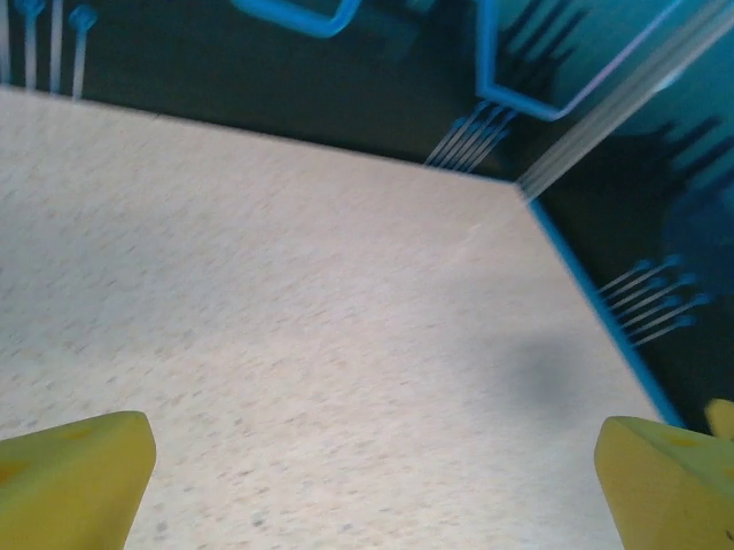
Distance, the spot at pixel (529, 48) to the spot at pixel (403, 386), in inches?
That's roughly 19.3 inches.

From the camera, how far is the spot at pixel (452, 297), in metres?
Roughly 0.578 metres.

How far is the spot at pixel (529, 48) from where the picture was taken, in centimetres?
The camera is 61.0 centimetres from the spot at pixel (529, 48).

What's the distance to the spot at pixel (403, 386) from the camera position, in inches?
I'd estimate 17.9 inches.

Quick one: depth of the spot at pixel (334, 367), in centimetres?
42.4 centimetres from the camera.

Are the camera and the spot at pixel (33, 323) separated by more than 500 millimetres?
No.

